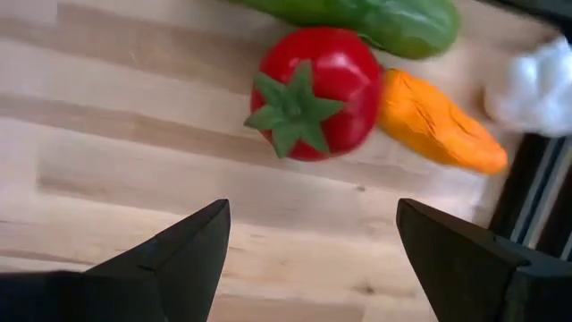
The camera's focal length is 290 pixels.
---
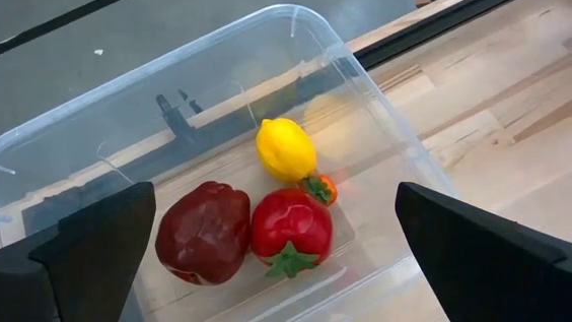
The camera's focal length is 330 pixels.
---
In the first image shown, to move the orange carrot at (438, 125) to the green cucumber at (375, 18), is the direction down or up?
Up.
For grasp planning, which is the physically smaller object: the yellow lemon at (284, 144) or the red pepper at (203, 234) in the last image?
The yellow lemon.
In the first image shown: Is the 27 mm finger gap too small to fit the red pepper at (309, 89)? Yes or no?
Yes.
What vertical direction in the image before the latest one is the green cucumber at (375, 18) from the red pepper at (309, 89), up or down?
Up.
